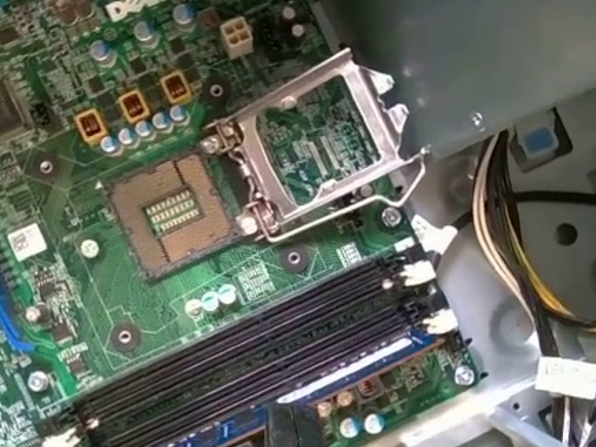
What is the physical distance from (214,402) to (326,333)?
52mm

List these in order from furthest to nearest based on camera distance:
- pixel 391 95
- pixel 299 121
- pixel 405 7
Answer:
1. pixel 299 121
2. pixel 391 95
3. pixel 405 7

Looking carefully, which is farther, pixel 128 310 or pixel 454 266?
pixel 454 266

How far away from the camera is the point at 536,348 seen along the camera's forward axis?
0.242 meters

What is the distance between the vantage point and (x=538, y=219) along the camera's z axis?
0.803ft

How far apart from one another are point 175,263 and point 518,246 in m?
0.141

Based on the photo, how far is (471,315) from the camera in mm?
239

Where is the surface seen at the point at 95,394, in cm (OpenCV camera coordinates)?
(-7.8, 6.6, 20.1)

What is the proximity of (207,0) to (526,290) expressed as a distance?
0.177 m

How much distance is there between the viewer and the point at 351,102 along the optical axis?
218 mm

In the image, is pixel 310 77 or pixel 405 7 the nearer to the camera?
pixel 405 7

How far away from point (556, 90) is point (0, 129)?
0.192 metres

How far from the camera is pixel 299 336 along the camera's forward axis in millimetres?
215

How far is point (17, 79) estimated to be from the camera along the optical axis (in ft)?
0.693

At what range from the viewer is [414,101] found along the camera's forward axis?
193 mm

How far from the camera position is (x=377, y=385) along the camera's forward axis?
21.5 cm

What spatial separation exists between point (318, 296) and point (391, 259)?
32mm

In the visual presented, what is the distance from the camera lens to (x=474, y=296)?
24.0 cm

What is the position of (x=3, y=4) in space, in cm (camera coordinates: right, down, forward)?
(-11.8, -8.8, 21.2)

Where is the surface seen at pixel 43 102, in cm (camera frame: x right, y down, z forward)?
(-9.7, -4.6, 20.3)

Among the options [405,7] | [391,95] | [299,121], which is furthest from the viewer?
[299,121]

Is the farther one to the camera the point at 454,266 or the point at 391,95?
the point at 454,266

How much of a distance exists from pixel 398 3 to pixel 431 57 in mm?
21
